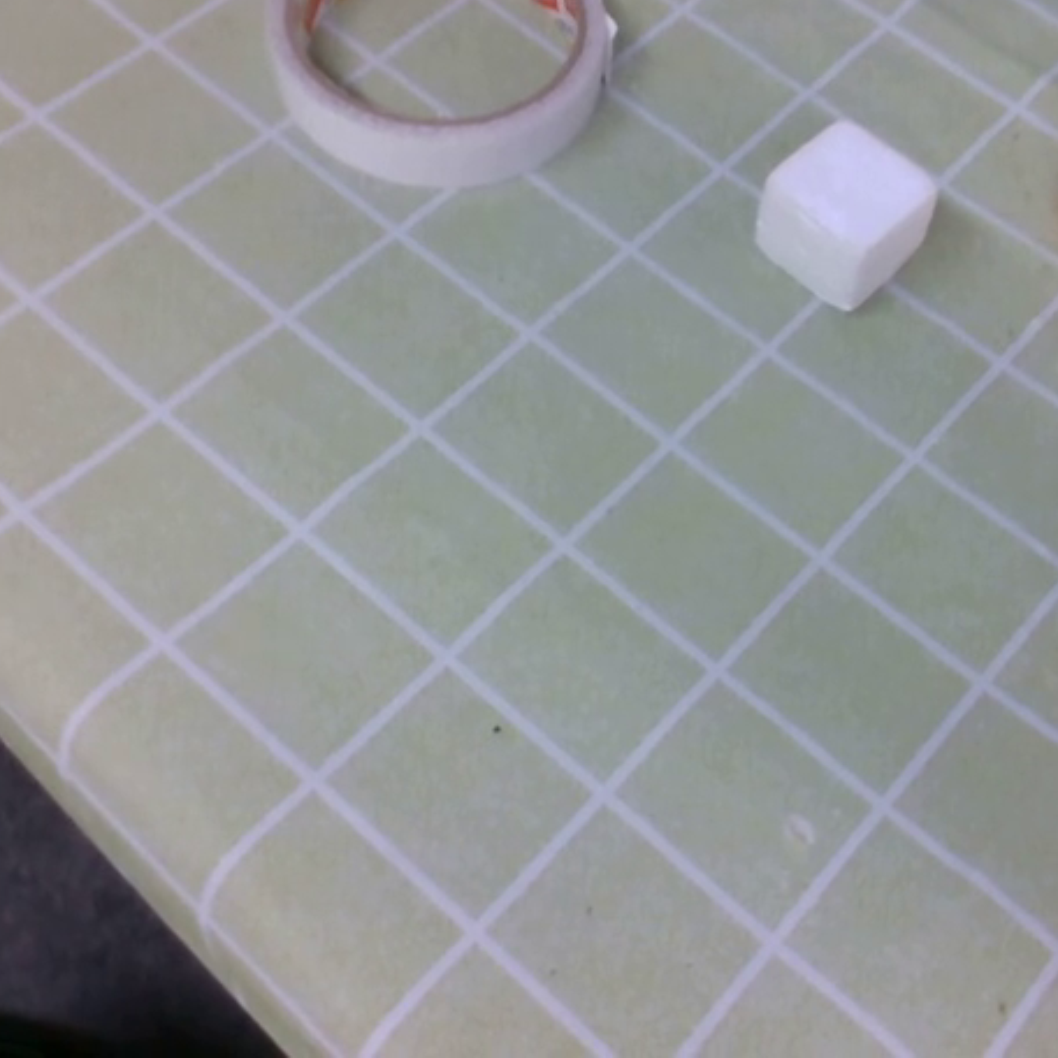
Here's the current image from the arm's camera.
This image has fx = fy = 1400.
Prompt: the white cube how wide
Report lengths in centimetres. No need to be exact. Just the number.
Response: 4

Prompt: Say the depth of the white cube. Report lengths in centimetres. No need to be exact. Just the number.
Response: 37

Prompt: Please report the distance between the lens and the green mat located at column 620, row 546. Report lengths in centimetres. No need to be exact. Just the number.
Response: 35

